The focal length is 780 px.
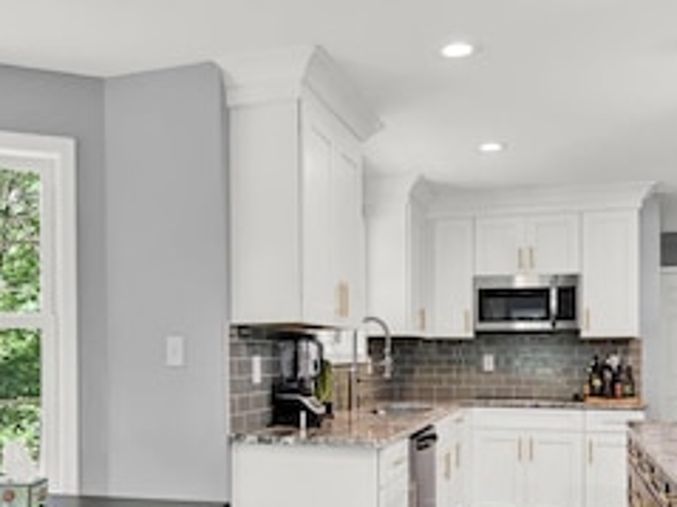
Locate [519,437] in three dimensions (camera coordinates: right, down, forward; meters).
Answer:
(1.25, 1.30, 5.36)

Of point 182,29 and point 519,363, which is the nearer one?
point 182,29

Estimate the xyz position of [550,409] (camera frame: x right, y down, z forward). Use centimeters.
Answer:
(145, 109, 531)

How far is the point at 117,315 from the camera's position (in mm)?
3243

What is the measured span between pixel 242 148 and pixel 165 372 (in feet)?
3.19

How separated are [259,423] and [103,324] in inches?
31.0

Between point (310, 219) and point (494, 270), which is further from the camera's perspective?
point (494, 270)

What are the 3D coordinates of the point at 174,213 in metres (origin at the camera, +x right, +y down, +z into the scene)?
(-0.68, -0.15, 3.24)

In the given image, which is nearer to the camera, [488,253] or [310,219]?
[310,219]

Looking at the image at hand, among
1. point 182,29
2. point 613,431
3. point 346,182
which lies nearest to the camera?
point 182,29

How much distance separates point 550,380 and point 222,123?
12.2 feet

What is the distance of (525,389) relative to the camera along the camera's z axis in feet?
19.6

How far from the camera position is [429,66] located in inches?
132

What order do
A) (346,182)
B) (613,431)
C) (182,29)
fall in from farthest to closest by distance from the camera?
1. (613,431)
2. (346,182)
3. (182,29)

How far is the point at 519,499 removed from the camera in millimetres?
5279

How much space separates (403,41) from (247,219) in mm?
909

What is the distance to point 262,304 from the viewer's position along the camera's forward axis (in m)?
3.16

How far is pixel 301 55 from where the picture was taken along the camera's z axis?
3.12 metres

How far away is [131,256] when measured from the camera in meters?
3.26

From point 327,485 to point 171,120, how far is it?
1.61 meters

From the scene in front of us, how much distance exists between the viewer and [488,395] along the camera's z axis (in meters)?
6.03

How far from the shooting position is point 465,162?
4918mm

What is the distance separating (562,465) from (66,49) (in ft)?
13.1
